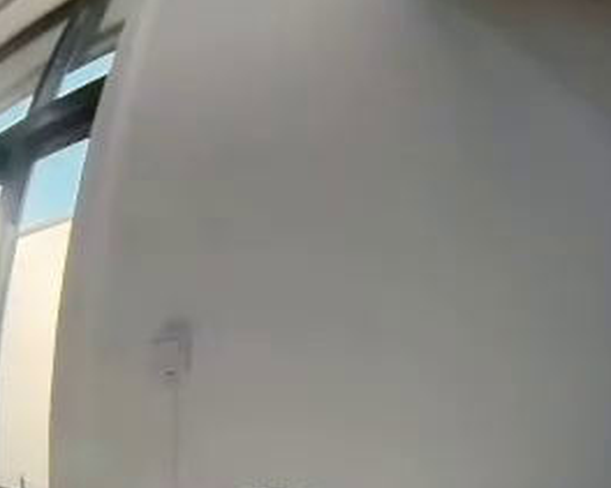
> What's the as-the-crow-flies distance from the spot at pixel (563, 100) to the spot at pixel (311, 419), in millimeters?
991
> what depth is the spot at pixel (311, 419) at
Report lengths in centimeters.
60.3
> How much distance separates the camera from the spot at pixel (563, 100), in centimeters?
80.7
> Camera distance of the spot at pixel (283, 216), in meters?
0.802
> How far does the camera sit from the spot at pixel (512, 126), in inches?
31.3
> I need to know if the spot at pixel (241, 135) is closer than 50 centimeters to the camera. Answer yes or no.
no
